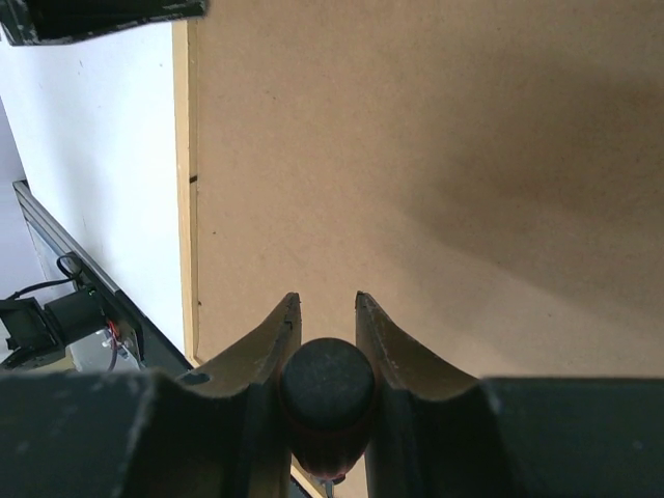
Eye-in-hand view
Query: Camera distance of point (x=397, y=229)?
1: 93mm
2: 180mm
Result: 2
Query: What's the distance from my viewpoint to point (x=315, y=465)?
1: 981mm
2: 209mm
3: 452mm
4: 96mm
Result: 4
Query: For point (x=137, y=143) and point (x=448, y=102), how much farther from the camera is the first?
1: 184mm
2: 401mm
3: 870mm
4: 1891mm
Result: 1
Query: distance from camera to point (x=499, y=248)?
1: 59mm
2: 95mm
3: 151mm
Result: 3
